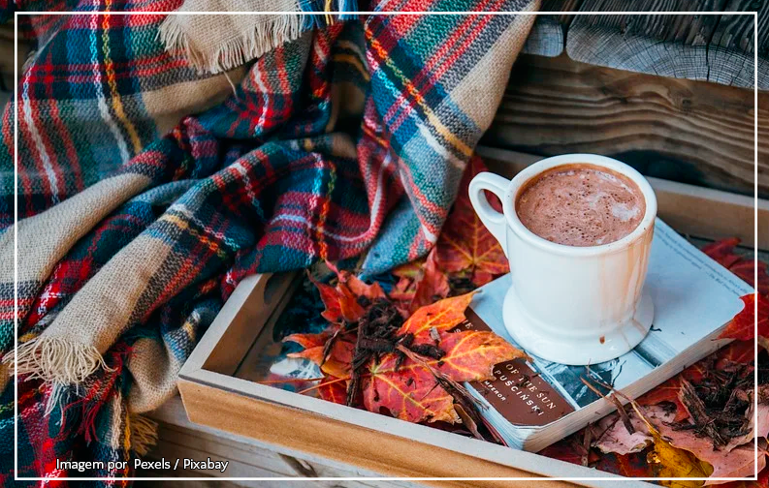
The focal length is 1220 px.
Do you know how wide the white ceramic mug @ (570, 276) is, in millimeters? Approximately 114 millimeters.
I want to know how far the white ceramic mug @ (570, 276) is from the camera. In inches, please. Approximately 25.4 inches.
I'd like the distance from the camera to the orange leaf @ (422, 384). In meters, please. Approximately 0.692 meters.
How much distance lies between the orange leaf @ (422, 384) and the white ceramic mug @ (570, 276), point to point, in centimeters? Approximately 11.0 centimeters.
